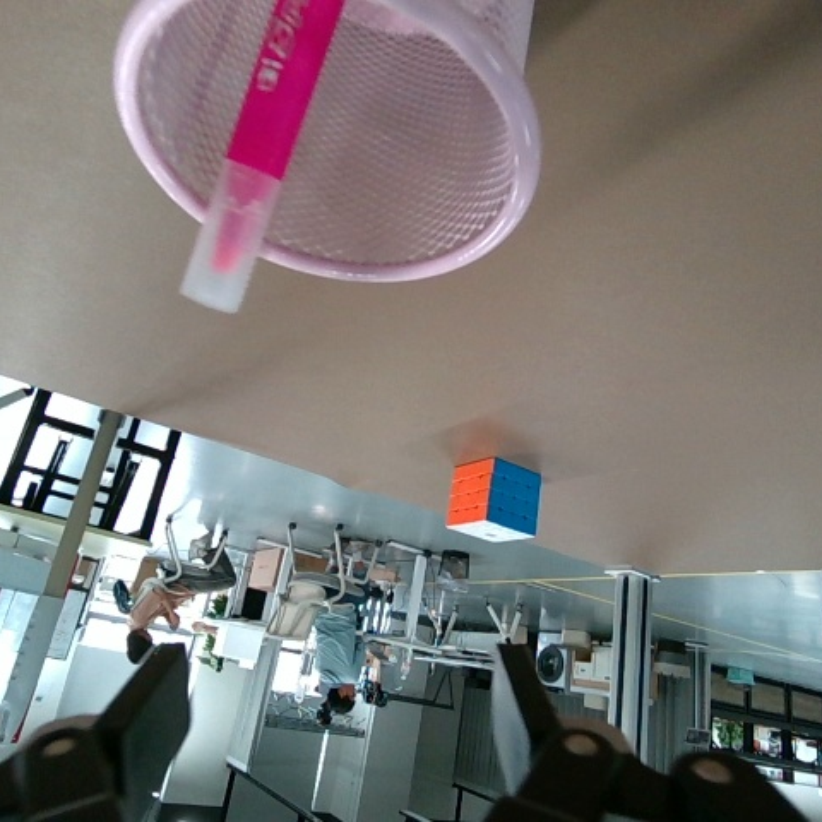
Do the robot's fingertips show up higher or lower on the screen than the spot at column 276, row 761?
Higher.
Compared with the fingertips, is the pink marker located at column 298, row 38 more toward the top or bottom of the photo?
Top.
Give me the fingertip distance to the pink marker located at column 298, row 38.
5.7 in.
